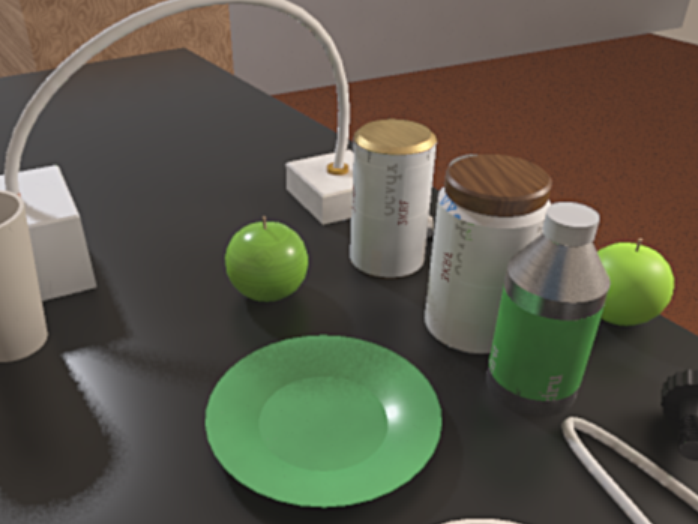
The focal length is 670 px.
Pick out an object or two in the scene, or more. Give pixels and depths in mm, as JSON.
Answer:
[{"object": "plate", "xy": [323, 421], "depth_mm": 435}, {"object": "can", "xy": [391, 197], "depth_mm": 539}, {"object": "bottle", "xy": [548, 314], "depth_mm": 405}]

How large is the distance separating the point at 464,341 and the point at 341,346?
0.09 m

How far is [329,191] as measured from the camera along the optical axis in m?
0.65

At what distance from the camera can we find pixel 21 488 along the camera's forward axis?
0.39 m

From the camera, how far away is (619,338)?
0.52 meters

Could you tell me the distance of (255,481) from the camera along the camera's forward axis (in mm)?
380

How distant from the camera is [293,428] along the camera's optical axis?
428mm

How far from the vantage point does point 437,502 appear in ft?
1.27

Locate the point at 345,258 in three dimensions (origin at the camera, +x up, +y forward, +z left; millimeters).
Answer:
(2, 612, 3)

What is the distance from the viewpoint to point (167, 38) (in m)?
1.44

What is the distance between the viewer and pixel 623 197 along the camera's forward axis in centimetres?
273.1

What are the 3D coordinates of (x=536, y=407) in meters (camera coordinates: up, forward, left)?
(-0.098, 0.445, -0.125)
